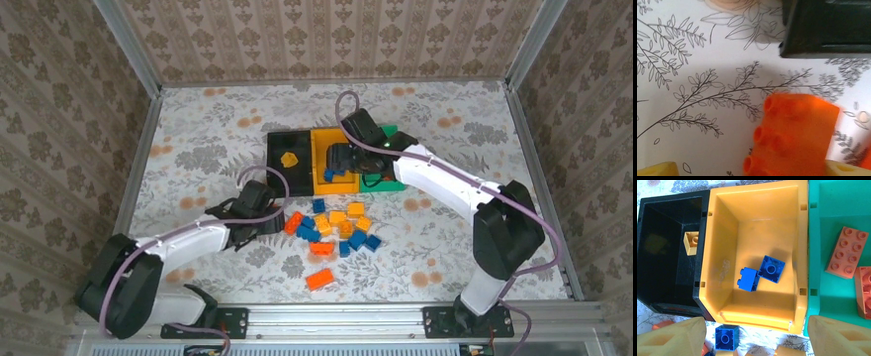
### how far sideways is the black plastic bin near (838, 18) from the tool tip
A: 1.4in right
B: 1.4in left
A

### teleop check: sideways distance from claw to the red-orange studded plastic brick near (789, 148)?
0.7in right.

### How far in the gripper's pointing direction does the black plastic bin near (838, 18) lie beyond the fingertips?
0.4in.

